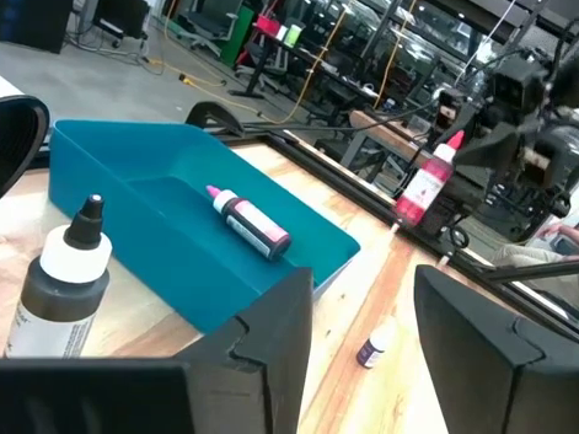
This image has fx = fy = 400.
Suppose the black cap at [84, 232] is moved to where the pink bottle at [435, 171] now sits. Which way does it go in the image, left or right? right
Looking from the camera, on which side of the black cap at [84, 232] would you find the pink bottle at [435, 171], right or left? right
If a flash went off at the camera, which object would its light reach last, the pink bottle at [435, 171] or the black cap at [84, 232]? the pink bottle
